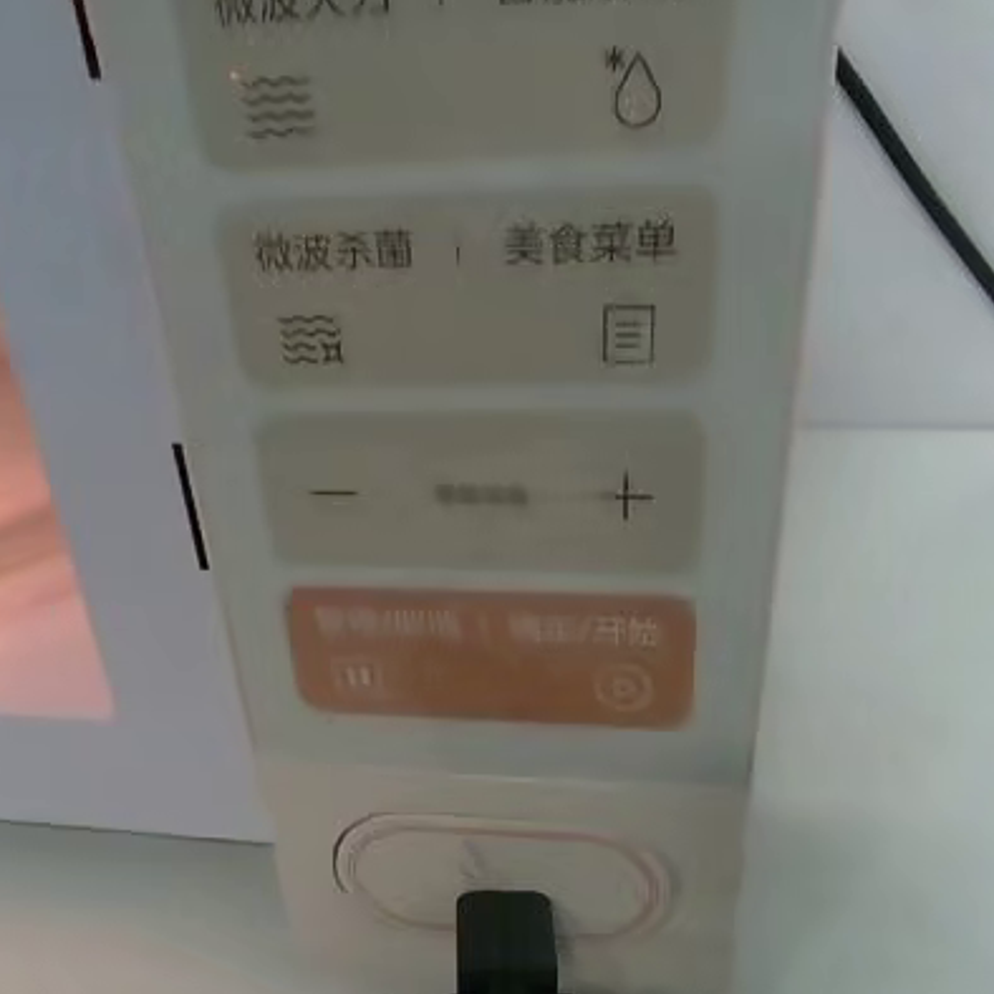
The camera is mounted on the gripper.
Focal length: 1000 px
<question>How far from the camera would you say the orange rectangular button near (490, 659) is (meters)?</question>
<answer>The orange rectangular button near (490, 659) is at a depth of 0.149 m.</answer>
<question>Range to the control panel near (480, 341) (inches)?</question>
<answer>Seen from the camera, the control panel near (480, 341) lies at a depth of 4.9 in.</answer>
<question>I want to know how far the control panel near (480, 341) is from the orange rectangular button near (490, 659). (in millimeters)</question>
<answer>Going straight from the control panel near (480, 341) to the orange rectangular button near (490, 659) covers 49 mm.</answer>
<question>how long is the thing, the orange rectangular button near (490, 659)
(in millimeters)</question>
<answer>End to end, the orange rectangular button near (490, 659) spans about 61 mm.</answer>
